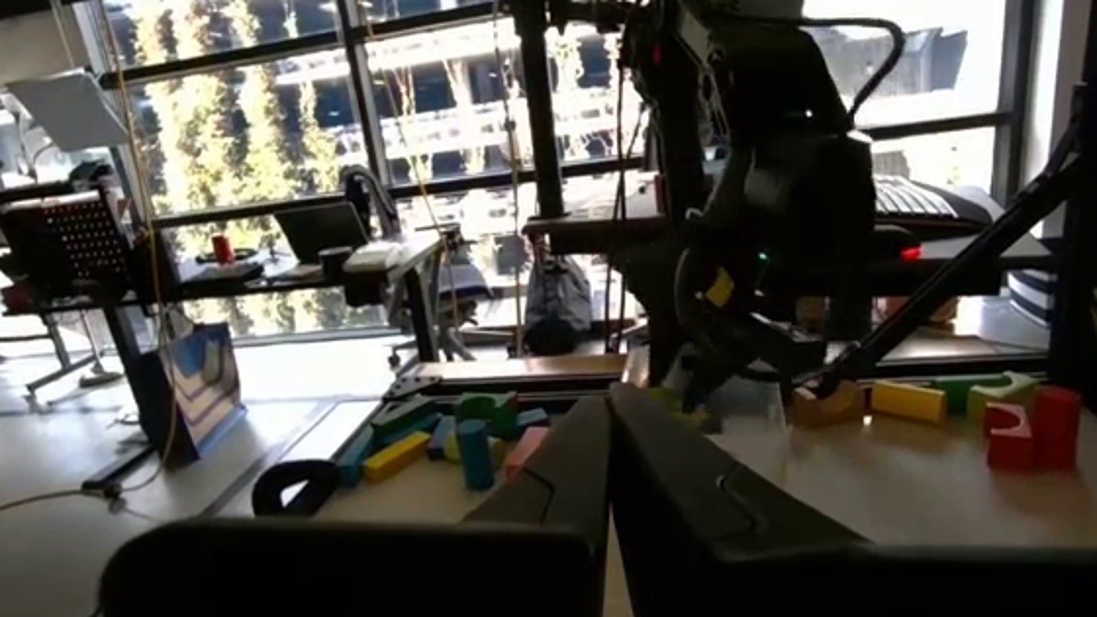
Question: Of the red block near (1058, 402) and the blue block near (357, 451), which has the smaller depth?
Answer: The red block

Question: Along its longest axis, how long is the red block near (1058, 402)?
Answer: Around 67 millimeters

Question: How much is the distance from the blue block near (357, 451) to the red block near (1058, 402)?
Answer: Around 625 millimeters

